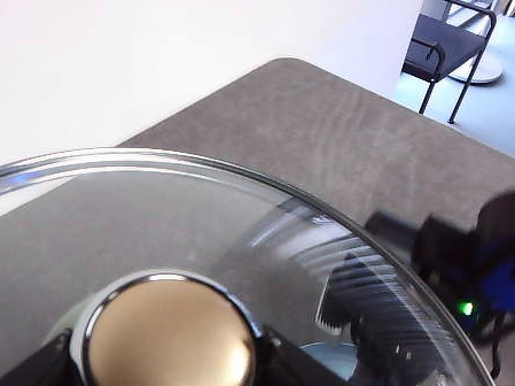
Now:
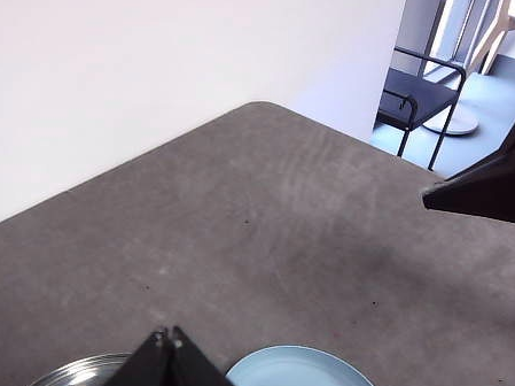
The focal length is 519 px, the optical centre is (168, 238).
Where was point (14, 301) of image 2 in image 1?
[37, 291]
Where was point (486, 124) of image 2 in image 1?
[511, 71]
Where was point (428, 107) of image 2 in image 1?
[455, 56]
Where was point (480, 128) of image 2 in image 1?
[504, 75]
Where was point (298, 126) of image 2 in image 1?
[329, 88]
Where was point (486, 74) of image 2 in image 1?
[512, 15]
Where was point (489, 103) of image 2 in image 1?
[514, 49]
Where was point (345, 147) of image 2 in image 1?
[381, 111]
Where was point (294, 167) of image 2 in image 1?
[326, 134]
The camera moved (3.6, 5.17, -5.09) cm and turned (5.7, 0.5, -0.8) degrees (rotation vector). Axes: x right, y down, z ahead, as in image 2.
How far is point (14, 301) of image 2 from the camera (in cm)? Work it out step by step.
In image 1: (37, 291)
Lens distortion: small
With the camera's turn undone = (37, 291) rotated by (-5.7, -0.5, 0.8) degrees = (29, 342)
Shift in y = 342 - 301 = 41 px
Pixels from centre = 342 - 238 = 104 px
Depth = (focal length * move down - pixels from centre * move ahead) / shift = (519 * 5.17 - 104 * (-5.09)) / 41 = (2683.23 - (-529.36)) / 41 = 3212.59 / 41 = 78.4 cm
